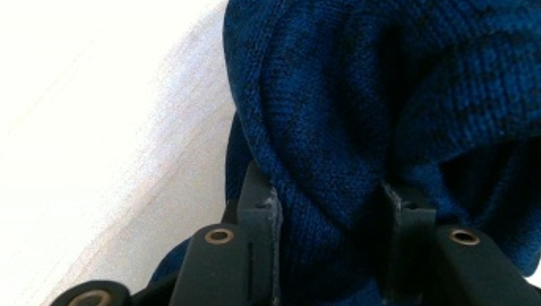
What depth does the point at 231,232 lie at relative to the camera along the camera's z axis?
0.07 meters

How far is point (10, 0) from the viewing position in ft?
0.49

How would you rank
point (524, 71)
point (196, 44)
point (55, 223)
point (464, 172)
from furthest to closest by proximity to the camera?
point (196, 44), point (55, 223), point (464, 172), point (524, 71)

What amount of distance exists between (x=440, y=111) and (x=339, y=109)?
0.085 ft

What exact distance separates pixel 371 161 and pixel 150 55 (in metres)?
0.11

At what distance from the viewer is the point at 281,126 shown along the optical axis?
8.5 centimetres

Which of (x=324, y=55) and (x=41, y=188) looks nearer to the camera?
(x=324, y=55)

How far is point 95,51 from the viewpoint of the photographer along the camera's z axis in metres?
0.15

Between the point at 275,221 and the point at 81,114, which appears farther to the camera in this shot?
the point at 81,114

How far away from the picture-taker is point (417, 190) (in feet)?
0.27

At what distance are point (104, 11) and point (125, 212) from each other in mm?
87

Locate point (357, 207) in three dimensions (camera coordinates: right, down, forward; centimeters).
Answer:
(2.2, 1.4, 8.5)

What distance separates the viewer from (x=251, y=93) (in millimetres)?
87

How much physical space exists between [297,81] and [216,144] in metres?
0.07

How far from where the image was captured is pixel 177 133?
5.82 inches

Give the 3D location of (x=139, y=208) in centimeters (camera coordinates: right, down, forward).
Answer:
(-5.2, 2.2, 13.9)

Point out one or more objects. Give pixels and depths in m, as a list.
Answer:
- knit (327, 167): 0.085 m

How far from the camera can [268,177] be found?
8.9cm
